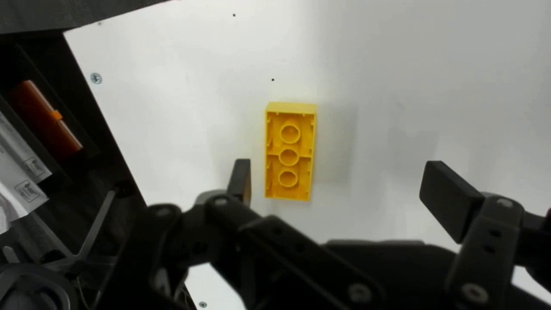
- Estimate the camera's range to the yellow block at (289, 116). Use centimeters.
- About 20.1 cm
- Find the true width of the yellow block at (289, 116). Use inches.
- About 1.2 in
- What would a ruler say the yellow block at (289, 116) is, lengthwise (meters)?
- About 0.068 m
